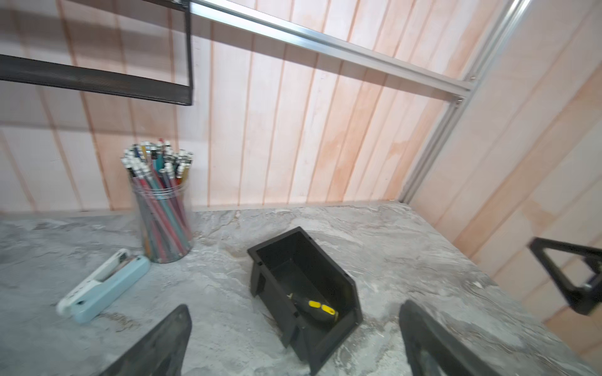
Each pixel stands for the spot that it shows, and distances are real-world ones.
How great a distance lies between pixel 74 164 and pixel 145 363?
0.513 meters

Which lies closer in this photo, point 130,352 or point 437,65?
point 130,352

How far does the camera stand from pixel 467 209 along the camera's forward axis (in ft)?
2.036

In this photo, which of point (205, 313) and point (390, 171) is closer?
point (205, 313)

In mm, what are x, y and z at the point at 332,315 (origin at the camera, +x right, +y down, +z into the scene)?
(59, 188, 339)

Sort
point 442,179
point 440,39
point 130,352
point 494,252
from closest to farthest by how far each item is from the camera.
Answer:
point 130,352 < point 440,39 < point 494,252 < point 442,179

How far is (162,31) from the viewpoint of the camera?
0.347 m

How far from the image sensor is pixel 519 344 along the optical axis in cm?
40.3

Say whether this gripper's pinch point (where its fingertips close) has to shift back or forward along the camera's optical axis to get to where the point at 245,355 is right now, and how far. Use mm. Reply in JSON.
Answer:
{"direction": "forward", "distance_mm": 200}

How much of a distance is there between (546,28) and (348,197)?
581mm

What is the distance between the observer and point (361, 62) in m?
0.453

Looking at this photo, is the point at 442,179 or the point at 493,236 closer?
the point at 493,236

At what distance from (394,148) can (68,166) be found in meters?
0.792

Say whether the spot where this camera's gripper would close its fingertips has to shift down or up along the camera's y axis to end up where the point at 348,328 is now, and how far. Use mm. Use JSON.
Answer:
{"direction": "down", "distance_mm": 142}

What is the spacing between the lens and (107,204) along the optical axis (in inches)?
17.90

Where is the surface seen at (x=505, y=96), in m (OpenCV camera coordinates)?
(0.536, -0.229, 0.538)

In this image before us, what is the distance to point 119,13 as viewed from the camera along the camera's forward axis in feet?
1.046

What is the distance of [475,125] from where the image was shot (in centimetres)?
59.4

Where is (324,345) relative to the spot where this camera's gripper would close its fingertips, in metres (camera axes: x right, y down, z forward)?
(0.036, 0.138, 0.179)

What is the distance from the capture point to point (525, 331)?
16.85 inches

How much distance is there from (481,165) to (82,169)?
950 millimetres

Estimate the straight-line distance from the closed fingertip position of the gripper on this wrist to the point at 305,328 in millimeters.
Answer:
212

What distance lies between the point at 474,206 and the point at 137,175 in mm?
798

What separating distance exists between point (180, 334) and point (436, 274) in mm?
579

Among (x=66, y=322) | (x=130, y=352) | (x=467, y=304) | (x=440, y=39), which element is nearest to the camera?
(x=130, y=352)

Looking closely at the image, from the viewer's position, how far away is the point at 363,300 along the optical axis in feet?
1.319

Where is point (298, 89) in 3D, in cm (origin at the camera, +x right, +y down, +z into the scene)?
(0.6, -21.5, 47.5)
